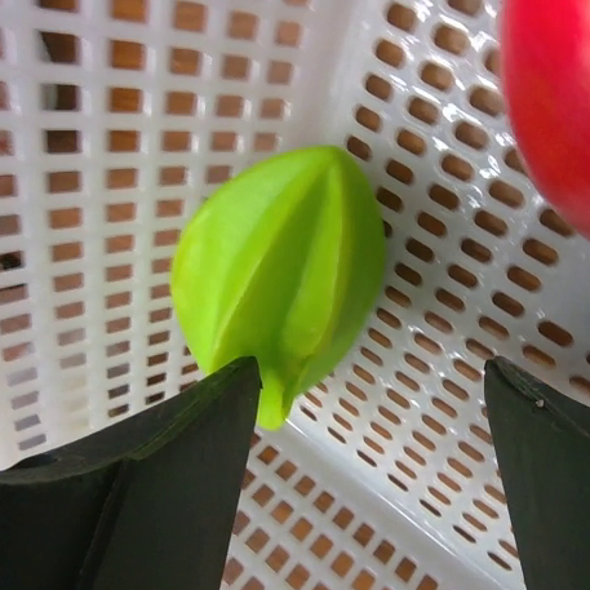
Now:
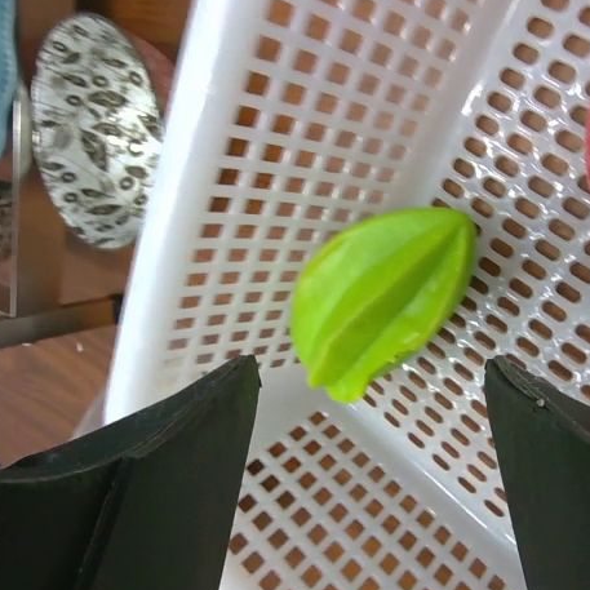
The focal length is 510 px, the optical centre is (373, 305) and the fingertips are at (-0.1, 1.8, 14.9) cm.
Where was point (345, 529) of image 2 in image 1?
[286, 579]
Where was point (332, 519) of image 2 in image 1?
[270, 569]
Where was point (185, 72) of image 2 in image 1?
out of view
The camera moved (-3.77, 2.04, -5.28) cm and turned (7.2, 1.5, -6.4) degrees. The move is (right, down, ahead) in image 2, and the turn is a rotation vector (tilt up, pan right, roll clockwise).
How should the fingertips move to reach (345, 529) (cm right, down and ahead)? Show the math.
Match in image 1: (286, 579)
Lens distortion: small
Corrected for the turn = (286, 579) rotated by (-7.2, -1.5, 6.4) degrees = (228, 656)
Parallax in y = 656 − 529 = 127 px
Pixels from centre = 656 − 305 = 351 px
Depth = (focal length × move down − pixels from centre × move ahead) / parallax = (510 × 2.04 − 351 × (-5.28)) / 127 = (1040.4 − (-1853.28)) / 127 = 2893.68 / 127 = 22.8 cm
Right of the camera = (x − centre x) × depth / focal length = (345 − 373) × 22.8 / 510 = -1.3 cm
Down from the camera = (y − centre y) × depth / focal length = (529 − 305) × 22.8 / 510 = 10.0 cm
From the fingertips = (right, down, depth) − fingertips = (-1.3, 10.0, 22.8) − (-0.1, 1.8, 14.9) = (-1.2, 8.2, 7.9) cm
If I closed now, would that point be between the fingertips? no
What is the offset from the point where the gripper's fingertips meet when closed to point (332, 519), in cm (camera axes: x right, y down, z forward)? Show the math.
Match in image 1: (270, 569)
Lens distortion: small
Corrected for the turn = (270, 569) rotated by (-7.2, -1.5, 6.4) degrees = (212, 643)
Parallax in y = 643 − 519 = 124 px
Pixels from centre = 643 − 305 = 338 px
Depth = (focal length × move down − pixels from centre × move ahead) / parallax = (510 × 2.04 − 338 × (-5.28)) / 124 = (1040.4 − (-1784.64)) / 124 = 2825.04 / 124 = 22.8 cm
Right of the camera = (x − centre x) × depth / focal length = (332 − 373) × 22.8 / 510 = -1.8 cm
Down from the camera = (y − centre y) × depth / focal length = (519 − 305) × 22.8 / 510 = 9.6 cm
From the fingertips = (right, down, depth) − fingertips = (-1.8, 9.6, 22.8) − (-0.1, 1.8, 14.9) = (-1.7, 7.8, 7.9) cm
If I closed now, would that point be between the fingertips? no
